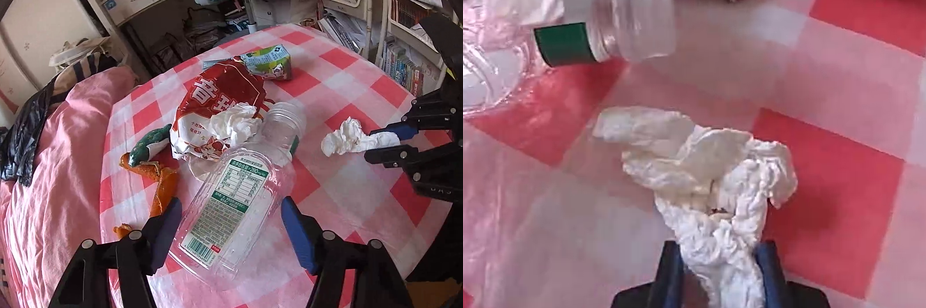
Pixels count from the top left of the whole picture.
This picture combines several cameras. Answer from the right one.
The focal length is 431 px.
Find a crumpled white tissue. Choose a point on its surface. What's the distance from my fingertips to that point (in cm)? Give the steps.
Where the fingertips would meet: pixel (723, 270), depth ≈ 12.9 cm
Crumpled white tissue: pixel (713, 186), depth ≈ 13.3 cm
Ahead = object depth − fingertip depth = 13.3 − 12.9 = 0.4 cm
Right of the fingertips ≈ -0.3 cm
Down from the fingertips ≈ -2.6 cm
Total distance = √(ahead² + right² + down²) = √(0.4² + (-0.3)² + (-2.6)²) = 2.6 cm
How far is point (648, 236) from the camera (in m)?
0.136
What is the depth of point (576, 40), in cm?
14.2
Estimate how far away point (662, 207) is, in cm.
13.5
